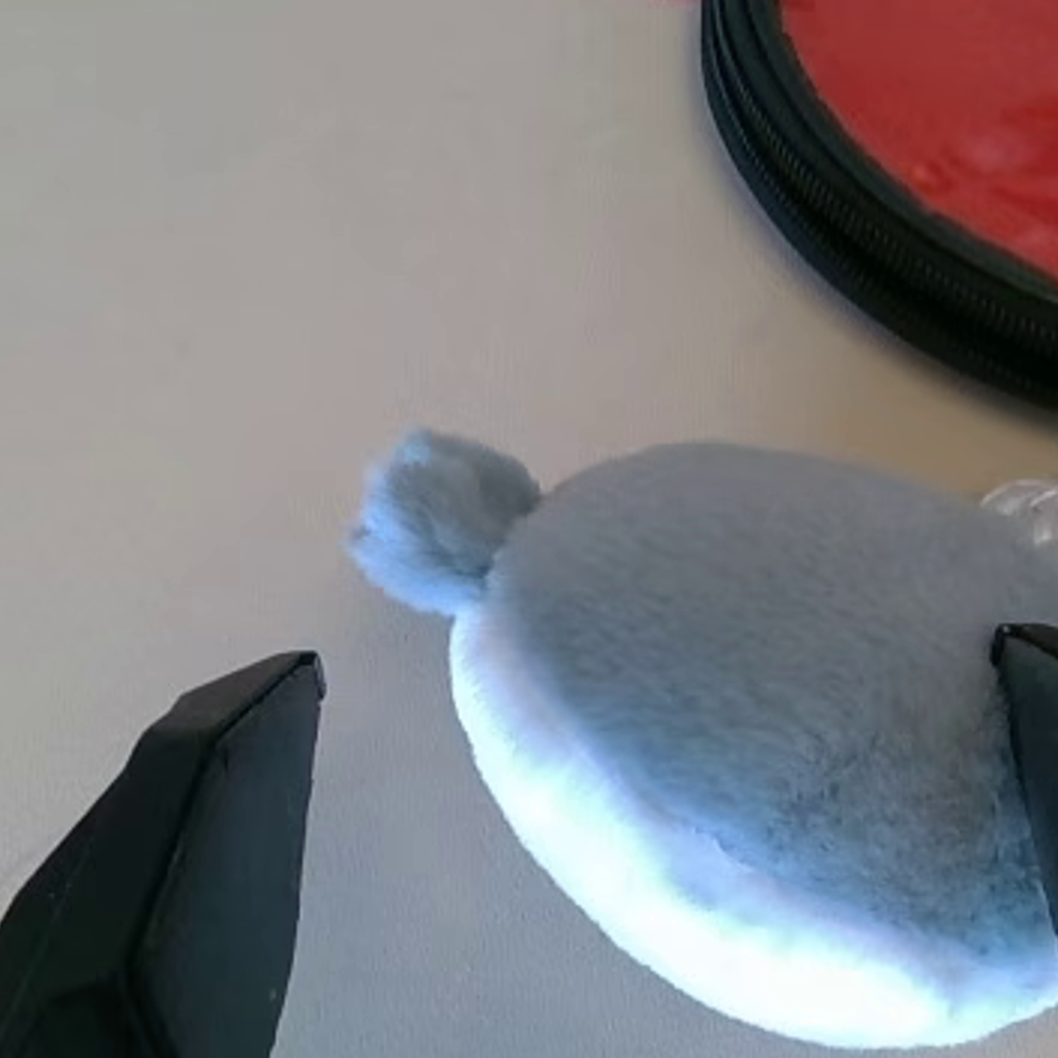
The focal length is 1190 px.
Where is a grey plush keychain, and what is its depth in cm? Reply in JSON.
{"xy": [726, 681], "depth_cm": 12.4}
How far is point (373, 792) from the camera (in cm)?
18.2
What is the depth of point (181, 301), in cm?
21.5
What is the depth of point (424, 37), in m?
0.24
